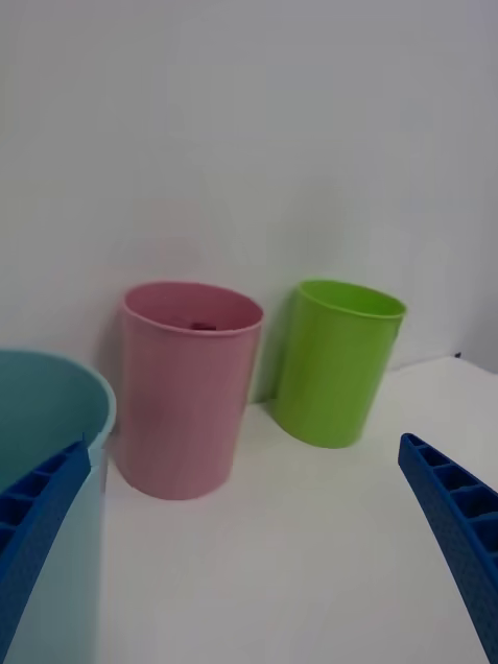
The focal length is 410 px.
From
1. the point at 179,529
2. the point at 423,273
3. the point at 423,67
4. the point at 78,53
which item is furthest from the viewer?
the point at 423,273

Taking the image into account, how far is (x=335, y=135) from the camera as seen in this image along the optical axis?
22.16 inches

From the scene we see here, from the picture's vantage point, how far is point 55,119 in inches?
15.27

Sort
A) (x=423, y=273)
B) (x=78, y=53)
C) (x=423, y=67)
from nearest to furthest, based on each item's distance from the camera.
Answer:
(x=78, y=53), (x=423, y=67), (x=423, y=273)

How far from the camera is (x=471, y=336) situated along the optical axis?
3.551 ft

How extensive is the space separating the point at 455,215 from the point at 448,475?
2.632ft

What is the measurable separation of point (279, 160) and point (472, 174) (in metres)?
0.452

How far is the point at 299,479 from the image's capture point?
56.0 cm

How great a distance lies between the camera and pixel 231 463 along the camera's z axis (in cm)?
53.8

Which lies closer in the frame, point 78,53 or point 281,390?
point 78,53

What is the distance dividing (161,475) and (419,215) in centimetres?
61.3

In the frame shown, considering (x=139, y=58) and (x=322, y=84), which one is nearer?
(x=139, y=58)

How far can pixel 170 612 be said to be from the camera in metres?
0.371

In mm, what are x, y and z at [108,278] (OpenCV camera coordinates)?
(-166, -63, 482)

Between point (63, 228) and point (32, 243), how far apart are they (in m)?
0.034

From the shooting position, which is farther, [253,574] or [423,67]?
[423,67]

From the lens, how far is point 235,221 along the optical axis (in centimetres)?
54.0

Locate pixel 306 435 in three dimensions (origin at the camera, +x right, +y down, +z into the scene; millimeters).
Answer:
(89, 161, 634)

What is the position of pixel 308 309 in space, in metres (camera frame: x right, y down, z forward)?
(0.084, -0.032, 0.579)

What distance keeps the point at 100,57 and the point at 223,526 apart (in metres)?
0.503

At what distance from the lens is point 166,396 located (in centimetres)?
43.3

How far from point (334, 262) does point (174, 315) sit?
0.290m

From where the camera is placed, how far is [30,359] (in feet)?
1.027
